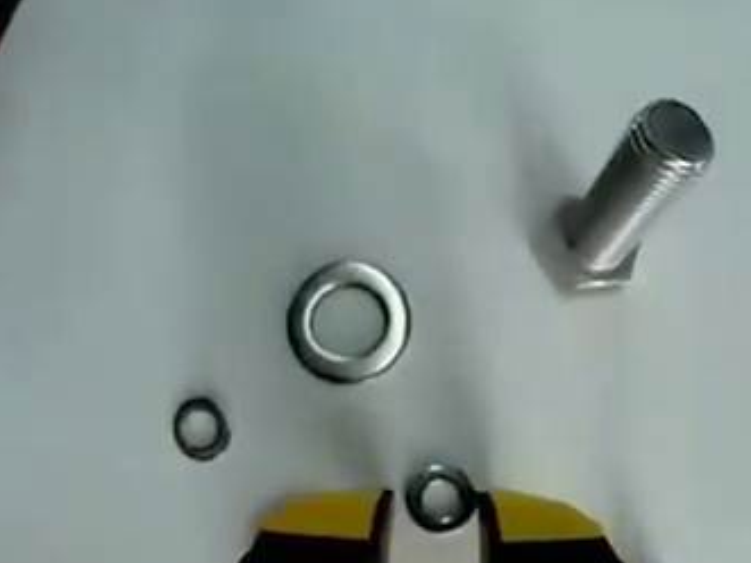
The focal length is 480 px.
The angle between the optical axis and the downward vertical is 20 deg.
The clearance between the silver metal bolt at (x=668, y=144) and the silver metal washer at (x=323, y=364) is 1.8 inches.
